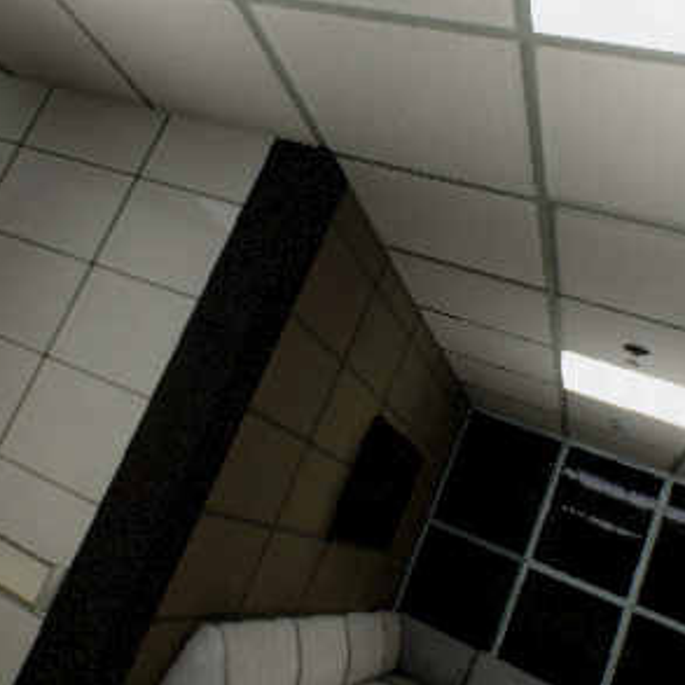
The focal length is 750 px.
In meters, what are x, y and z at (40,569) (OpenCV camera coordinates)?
(-1.25, 0.93, 3.11)

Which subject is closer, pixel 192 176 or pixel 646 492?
pixel 192 176

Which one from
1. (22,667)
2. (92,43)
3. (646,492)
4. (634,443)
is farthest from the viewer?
(646,492)

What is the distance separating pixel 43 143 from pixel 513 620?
19.4ft

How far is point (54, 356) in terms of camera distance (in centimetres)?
348

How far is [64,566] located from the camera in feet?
10.3

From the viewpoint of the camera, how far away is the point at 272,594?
177 inches

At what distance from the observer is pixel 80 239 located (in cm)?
365

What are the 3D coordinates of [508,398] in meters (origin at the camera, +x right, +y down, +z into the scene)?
(1.52, 0.50, 6.91)

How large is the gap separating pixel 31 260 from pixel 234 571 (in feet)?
6.20

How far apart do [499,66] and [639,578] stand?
19.8 feet

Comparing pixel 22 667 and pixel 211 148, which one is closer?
pixel 22 667

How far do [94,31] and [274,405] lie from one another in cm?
190

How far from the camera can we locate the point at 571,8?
1.93 m

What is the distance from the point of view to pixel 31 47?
11.9 ft

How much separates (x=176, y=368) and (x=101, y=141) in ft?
4.55

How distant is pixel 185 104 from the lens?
352 cm

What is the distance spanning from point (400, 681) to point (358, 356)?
3697mm

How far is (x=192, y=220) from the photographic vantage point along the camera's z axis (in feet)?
11.5

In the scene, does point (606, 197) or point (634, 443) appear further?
point (634, 443)

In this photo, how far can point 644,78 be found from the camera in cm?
208

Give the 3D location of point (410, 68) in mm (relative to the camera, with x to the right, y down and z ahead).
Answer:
(227, -930, 2495)

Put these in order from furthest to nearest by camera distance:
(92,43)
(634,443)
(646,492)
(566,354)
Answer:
(646,492) → (634,443) → (566,354) → (92,43)
